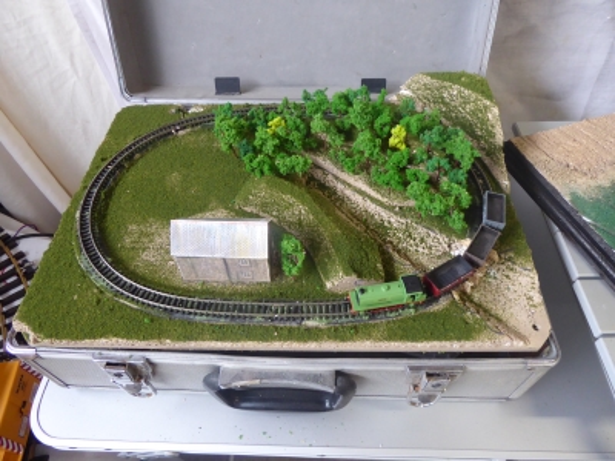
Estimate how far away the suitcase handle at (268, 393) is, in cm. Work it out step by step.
Edges: (203, 385), (355, 390)
Real size ≈ 11.9 cm
Size in the image = √((355 - 203)² + (390 - 385)²) = 152 px
Focal length ≈ 440 px
Distance = focal length × real size / size in the image = 440 × 11.9 / 152 = 34.4 cm
